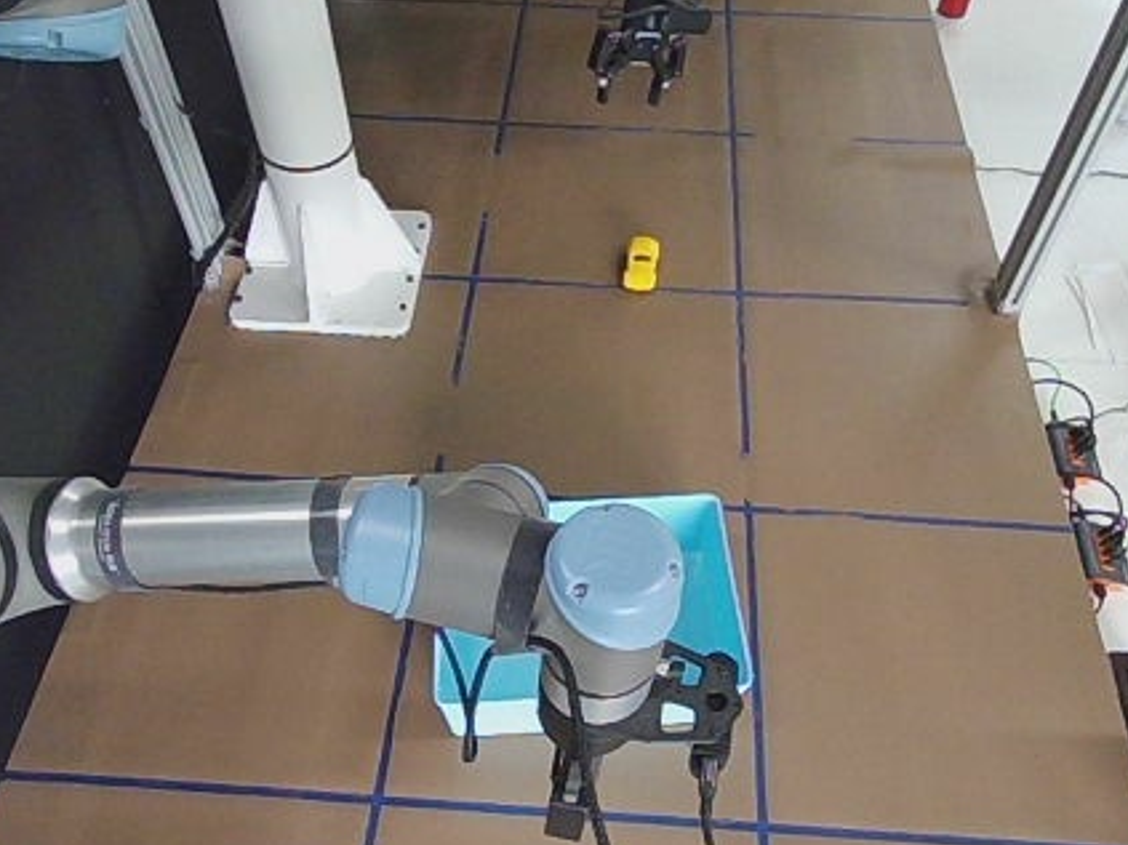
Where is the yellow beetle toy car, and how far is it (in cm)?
(644, 251), 146.4 cm
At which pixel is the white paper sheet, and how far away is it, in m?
(1124, 323), 1.563 m
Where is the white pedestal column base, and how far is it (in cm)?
(324, 246), 137.1 cm
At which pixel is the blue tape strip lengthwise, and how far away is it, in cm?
(734, 129), 170.8 cm
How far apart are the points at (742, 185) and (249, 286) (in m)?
0.804
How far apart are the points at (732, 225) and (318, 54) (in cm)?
68.6
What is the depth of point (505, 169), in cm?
163.4
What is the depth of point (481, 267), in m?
1.498
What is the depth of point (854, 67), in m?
1.814
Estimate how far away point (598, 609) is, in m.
0.516
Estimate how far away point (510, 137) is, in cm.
169.1
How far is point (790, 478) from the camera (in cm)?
126.6
